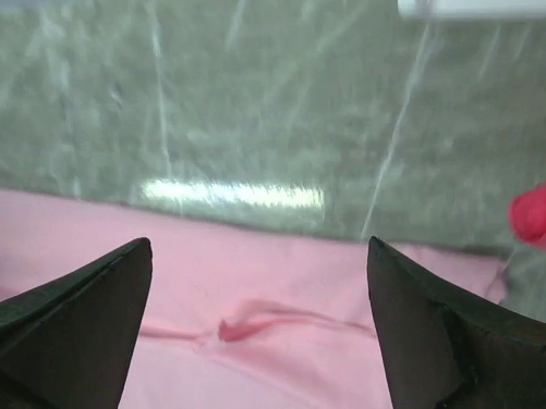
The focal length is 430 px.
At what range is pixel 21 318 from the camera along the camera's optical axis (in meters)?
0.078

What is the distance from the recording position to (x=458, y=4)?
27.1cm

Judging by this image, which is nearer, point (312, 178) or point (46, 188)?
point (312, 178)

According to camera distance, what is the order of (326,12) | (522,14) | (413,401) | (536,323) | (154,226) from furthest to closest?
(154,226), (326,12), (522,14), (413,401), (536,323)

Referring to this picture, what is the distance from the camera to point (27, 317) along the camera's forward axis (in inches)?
3.13

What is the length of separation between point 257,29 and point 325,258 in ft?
0.611

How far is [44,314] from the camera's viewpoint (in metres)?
0.082

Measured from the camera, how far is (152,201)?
0.365 m

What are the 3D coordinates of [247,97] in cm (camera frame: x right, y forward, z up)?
(-2.0, 33.8, 8.5)

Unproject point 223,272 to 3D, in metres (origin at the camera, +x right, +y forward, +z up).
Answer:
(-0.040, 0.345, -0.055)

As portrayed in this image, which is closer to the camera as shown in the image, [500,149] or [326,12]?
[500,149]

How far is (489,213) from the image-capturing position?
286 millimetres

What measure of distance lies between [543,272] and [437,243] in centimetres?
6.7

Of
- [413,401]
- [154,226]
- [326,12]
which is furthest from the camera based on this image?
[154,226]

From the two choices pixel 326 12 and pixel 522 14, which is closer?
pixel 522 14

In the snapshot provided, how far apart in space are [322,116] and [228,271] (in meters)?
0.142

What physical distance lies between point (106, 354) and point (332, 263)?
0.226 meters

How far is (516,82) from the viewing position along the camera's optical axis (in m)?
0.280

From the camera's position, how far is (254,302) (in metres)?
0.337

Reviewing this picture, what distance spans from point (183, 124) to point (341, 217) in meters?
0.151

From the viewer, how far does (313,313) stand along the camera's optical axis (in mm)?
323

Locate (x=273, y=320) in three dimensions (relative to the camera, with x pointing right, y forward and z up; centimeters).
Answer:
(0.0, 33.3, -9.0)

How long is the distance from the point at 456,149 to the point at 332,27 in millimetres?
127
